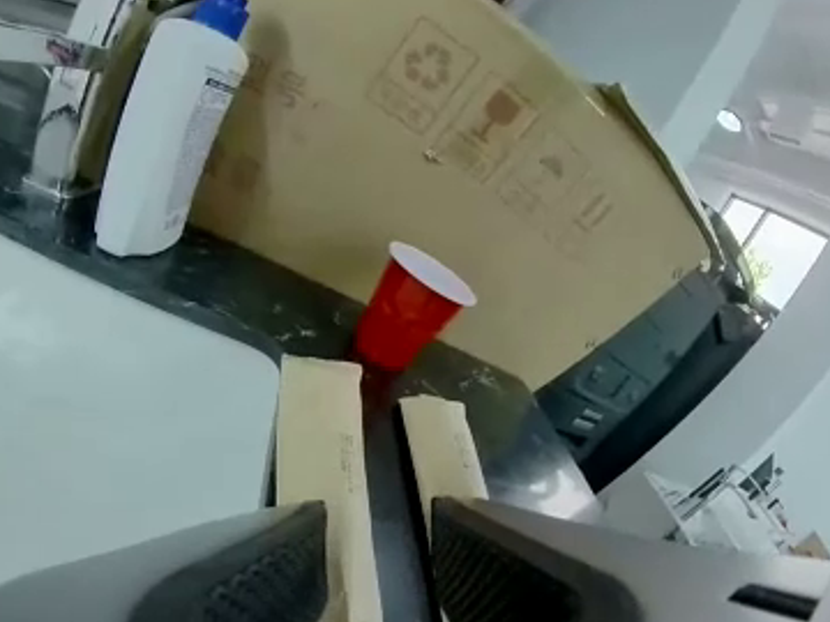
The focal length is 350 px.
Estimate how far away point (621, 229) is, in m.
0.27
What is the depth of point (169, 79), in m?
0.15
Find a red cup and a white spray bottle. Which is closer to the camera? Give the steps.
Red cup: pixel (411, 312), depth ≈ 23.2 cm
White spray bottle: pixel (157, 134), depth ≈ 17.0 cm
Comparison: 17.0 < 23.2
Closer: white spray bottle
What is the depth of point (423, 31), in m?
0.19
